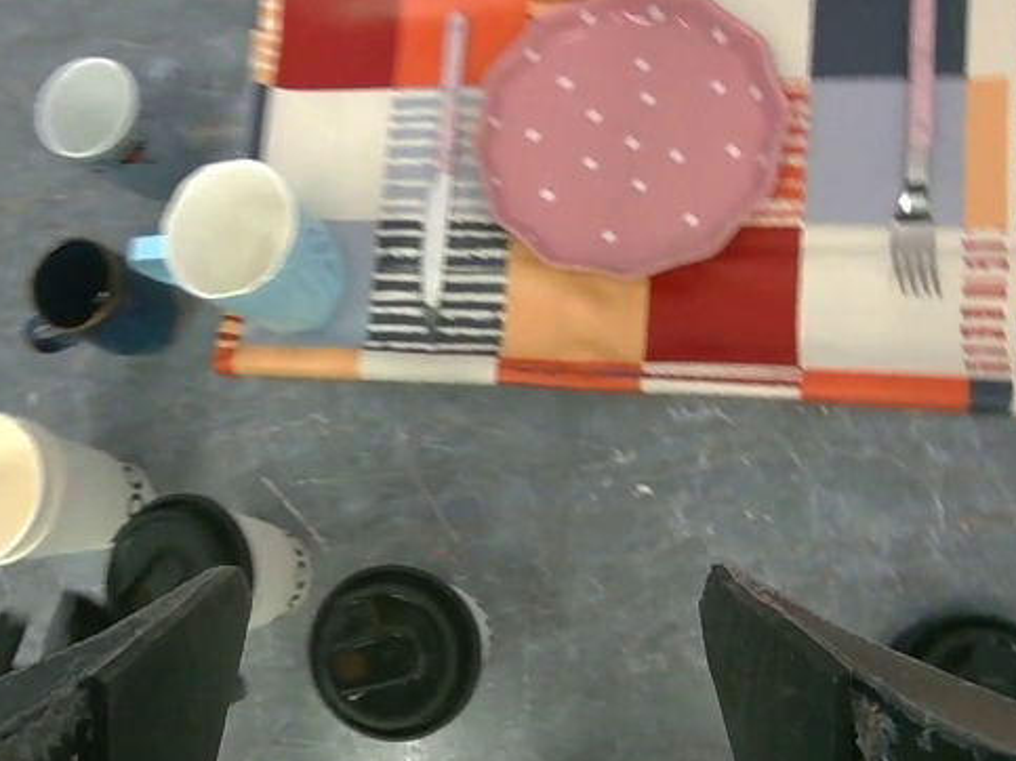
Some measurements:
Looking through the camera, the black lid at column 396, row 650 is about 40.9 centimetres away.
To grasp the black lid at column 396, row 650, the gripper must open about 8.5 centimetres.
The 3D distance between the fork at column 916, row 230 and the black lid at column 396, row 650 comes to 39.5 centimetres.
